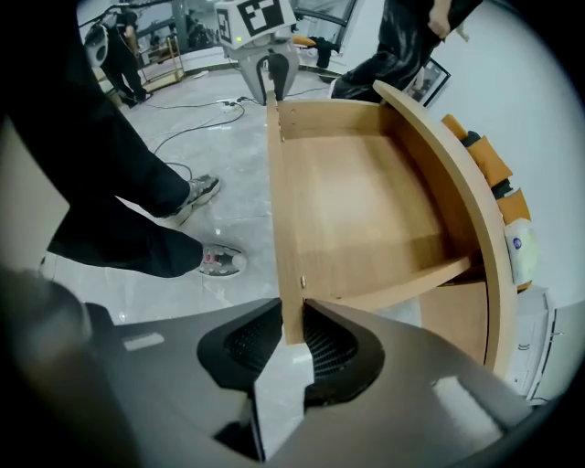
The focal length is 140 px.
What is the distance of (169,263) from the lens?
9.94 inches

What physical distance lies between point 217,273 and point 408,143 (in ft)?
1.96

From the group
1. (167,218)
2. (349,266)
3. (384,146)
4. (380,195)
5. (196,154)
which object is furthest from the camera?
(196,154)

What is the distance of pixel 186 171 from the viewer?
530 millimetres

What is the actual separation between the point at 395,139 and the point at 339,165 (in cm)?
17.6

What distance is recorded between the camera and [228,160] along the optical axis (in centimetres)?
57.4

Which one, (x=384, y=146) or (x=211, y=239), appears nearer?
(x=384, y=146)

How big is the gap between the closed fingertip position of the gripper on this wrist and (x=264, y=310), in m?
0.03

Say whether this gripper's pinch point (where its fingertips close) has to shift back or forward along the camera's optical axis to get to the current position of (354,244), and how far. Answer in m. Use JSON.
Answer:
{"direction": "forward", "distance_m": 0.064}

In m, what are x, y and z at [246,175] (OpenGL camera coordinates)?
(-0.215, 0.243, -0.554)

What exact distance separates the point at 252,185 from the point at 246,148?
244 millimetres

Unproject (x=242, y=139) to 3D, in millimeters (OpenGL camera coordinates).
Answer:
(-286, 497, -631)

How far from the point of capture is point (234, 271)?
1.285 ft

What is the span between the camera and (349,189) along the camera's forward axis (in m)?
0.20

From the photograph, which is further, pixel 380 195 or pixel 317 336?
pixel 380 195

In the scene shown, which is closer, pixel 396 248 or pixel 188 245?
pixel 396 248

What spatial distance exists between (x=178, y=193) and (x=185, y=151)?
1.444 ft

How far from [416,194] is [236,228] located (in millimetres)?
517

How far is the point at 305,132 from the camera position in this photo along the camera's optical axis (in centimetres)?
23.7

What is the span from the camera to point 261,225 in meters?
0.49

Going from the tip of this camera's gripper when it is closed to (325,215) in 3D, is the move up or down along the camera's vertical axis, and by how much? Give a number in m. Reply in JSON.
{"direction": "up", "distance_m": 0.076}

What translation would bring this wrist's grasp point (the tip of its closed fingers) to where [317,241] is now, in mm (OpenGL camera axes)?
(35, 40, -68)

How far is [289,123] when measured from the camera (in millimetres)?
226

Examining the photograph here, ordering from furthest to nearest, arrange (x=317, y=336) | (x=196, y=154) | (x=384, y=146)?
(x=196, y=154) → (x=384, y=146) → (x=317, y=336)

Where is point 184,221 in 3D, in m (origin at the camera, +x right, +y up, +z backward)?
(-0.436, 0.040, -0.450)

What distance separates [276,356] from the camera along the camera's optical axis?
355mm

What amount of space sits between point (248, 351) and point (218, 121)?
1.09 metres
